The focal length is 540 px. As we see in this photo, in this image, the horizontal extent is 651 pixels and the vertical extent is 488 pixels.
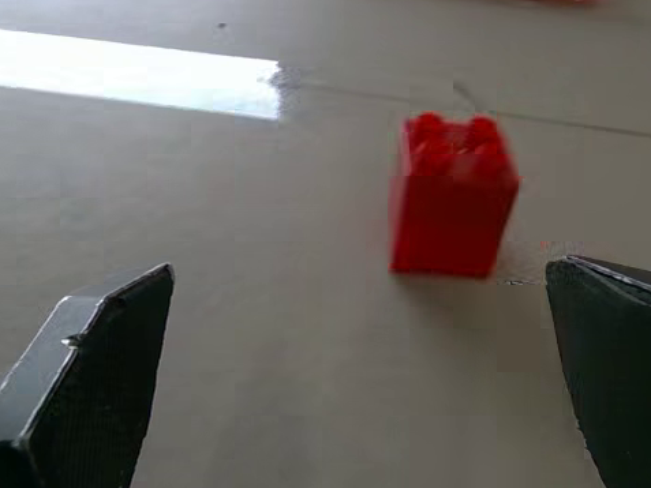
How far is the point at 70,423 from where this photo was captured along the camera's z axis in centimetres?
6.4

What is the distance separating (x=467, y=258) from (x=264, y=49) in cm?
18.2

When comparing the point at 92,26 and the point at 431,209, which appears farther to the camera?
the point at 92,26

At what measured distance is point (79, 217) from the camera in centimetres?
18.0

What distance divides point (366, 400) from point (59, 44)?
26.3cm

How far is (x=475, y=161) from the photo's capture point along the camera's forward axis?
151 mm

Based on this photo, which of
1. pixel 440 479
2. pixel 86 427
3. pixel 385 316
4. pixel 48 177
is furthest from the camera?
pixel 48 177

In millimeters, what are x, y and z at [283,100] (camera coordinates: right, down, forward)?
(-20, -67, 248)

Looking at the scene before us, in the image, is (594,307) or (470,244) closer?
(594,307)

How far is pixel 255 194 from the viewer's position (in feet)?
0.632

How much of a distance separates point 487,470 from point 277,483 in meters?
0.045

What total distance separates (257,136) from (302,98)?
39 millimetres

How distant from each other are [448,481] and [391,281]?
6.1 cm

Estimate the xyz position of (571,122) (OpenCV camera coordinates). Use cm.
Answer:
(11.2, -5.6, 24.6)

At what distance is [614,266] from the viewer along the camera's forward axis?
0.087m

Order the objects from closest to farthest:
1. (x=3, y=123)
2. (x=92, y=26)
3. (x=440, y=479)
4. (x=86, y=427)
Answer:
(x=86, y=427)
(x=440, y=479)
(x=3, y=123)
(x=92, y=26)

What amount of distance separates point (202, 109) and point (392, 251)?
0.396ft

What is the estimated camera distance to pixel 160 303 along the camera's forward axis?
3.67 inches

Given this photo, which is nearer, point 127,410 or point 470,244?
point 127,410

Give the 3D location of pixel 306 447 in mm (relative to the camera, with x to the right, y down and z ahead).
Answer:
(-4, 46, 123)

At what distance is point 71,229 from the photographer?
0.175 meters

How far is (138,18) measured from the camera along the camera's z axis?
31.8 centimetres

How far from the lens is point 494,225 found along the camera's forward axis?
0.525 feet
